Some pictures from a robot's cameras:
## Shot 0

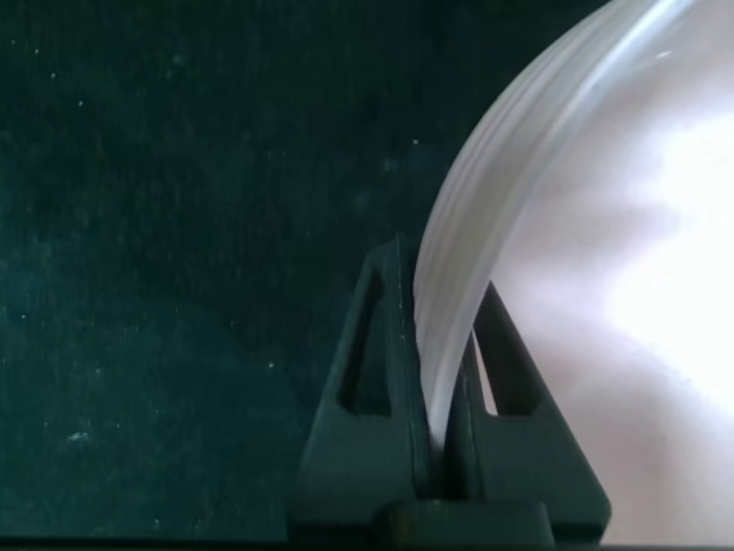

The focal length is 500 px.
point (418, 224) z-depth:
14 centimetres
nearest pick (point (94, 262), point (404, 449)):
Point (404, 449)
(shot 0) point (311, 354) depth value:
15 centimetres
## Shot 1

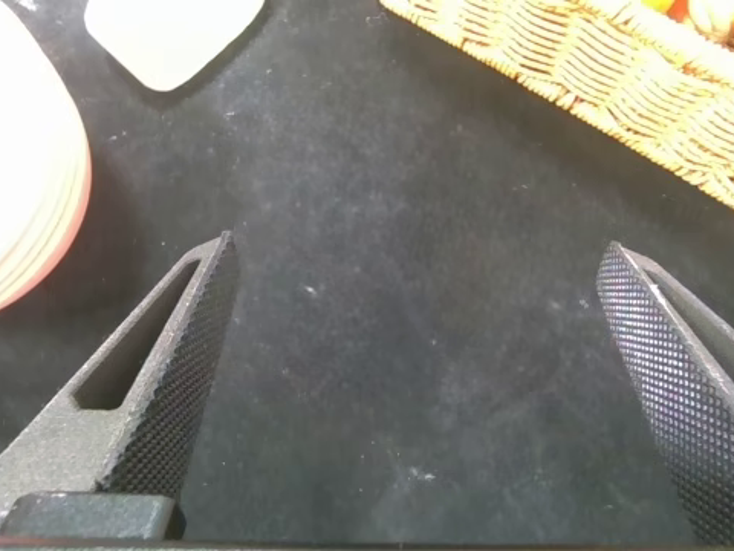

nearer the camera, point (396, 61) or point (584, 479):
Point (584, 479)
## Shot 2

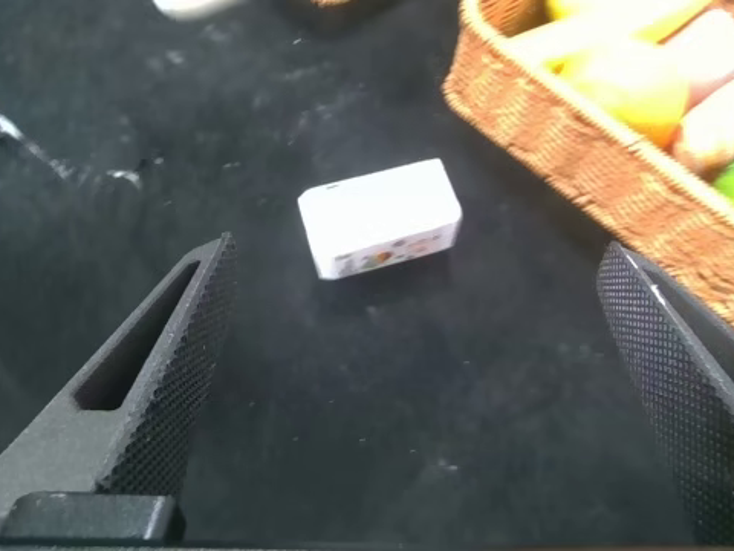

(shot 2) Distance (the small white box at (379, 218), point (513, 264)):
9 centimetres
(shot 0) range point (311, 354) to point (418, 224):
5 centimetres
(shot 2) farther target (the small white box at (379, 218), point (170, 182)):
Point (170, 182)
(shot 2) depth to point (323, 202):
27 centimetres
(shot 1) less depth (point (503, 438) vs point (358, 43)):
Point (503, 438)
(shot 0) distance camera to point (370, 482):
9 centimetres
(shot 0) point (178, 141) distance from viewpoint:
13 centimetres
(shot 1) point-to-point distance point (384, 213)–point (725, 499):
18 centimetres
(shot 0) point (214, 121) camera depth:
13 centimetres
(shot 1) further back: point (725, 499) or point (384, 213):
Point (384, 213)
